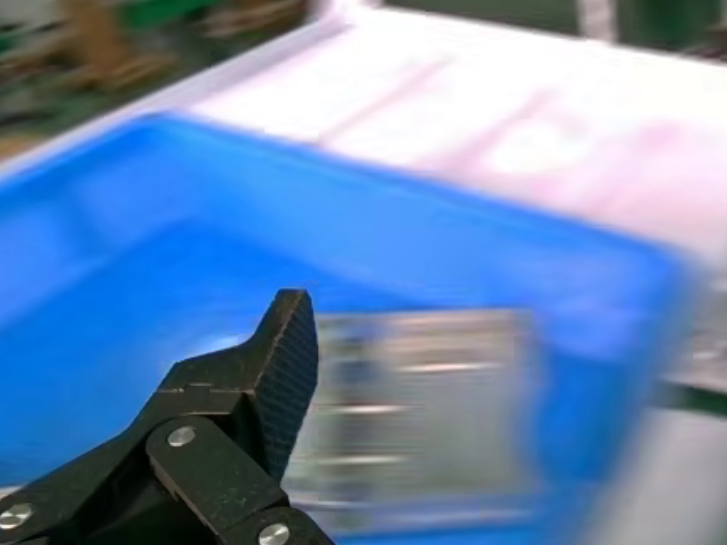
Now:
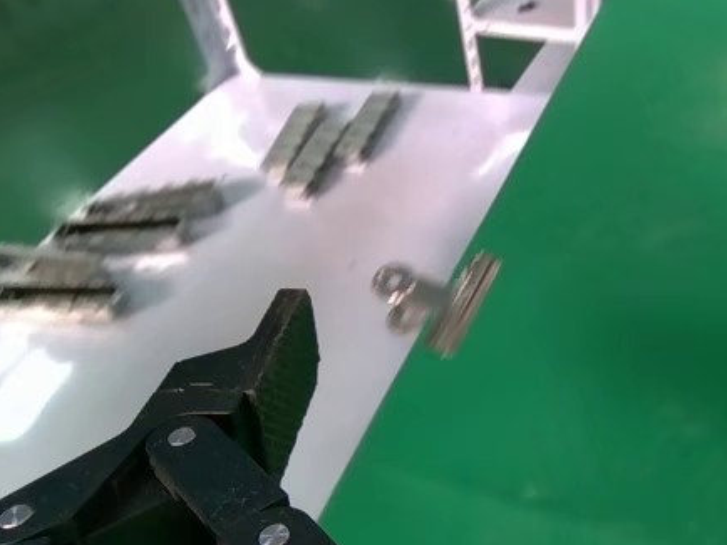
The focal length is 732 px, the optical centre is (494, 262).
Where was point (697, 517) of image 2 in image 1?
out of view
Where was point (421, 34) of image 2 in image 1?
hidden
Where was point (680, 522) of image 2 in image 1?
out of view
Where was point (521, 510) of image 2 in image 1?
out of view
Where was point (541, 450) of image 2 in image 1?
out of view
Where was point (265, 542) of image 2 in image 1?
on the gripper
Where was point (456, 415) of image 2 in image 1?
out of view
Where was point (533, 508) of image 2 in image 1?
out of view
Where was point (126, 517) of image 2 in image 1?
on the gripper
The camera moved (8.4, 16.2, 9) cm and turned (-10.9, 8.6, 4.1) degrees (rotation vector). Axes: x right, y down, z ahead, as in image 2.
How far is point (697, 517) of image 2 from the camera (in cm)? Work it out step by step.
Match in image 1: out of view, so can't triangulate
Depth by eye ≈ 29.5 cm
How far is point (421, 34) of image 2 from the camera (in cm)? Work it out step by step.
Match in image 1: hidden, so can't triangulate
Depth by eye ≈ 221.7 cm
